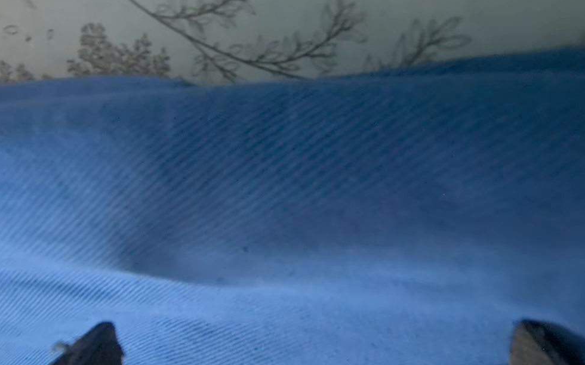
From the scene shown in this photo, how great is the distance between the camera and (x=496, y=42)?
74mm

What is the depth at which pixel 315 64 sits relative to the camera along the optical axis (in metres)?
0.093

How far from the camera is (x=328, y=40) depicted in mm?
89

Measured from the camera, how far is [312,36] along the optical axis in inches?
3.56

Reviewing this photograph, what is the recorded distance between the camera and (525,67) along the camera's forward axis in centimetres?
7.4

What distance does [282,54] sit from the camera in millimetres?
96

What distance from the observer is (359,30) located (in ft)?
0.280

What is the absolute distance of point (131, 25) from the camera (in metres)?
0.113

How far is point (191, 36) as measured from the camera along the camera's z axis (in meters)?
0.106
